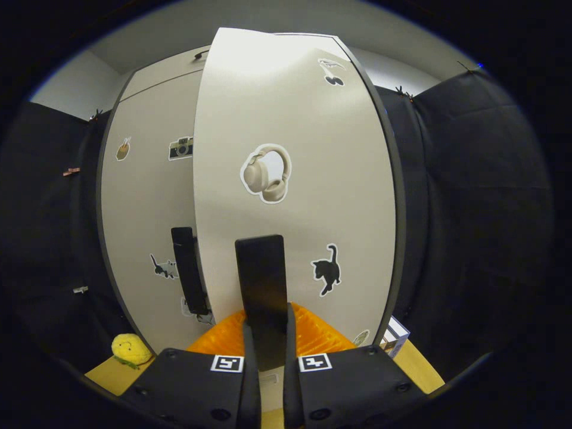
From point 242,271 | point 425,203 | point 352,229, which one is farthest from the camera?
point 425,203

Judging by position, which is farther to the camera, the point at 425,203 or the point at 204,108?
the point at 425,203

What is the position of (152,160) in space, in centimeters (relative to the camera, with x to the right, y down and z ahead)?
(-19.0, -9.1, 21.6)

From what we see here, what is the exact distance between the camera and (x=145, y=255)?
0.732ft

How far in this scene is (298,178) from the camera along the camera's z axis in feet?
0.53

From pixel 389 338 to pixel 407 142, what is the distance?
3.152 feet

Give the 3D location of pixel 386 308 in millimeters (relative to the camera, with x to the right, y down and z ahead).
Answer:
(152, 155, 223)

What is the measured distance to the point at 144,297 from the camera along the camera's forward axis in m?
0.23

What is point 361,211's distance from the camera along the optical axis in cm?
19.3

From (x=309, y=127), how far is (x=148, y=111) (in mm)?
273

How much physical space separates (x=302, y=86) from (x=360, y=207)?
0.532 ft

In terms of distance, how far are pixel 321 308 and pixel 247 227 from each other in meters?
0.12

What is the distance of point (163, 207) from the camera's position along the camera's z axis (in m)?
0.22

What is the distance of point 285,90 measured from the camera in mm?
157

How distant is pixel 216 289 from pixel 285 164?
0.409 ft

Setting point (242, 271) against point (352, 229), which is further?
point (352, 229)

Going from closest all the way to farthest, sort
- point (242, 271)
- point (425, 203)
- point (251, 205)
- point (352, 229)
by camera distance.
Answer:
point (242, 271), point (251, 205), point (352, 229), point (425, 203)

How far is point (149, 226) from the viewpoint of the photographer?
22.1cm

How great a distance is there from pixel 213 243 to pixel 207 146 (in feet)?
0.27

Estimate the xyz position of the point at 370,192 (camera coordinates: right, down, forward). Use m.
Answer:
(0.095, -0.028, 0.199)

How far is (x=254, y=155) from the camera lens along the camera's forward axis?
0.470 feet

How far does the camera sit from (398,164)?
0.737 ft

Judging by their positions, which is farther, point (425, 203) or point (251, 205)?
point (425, 203)
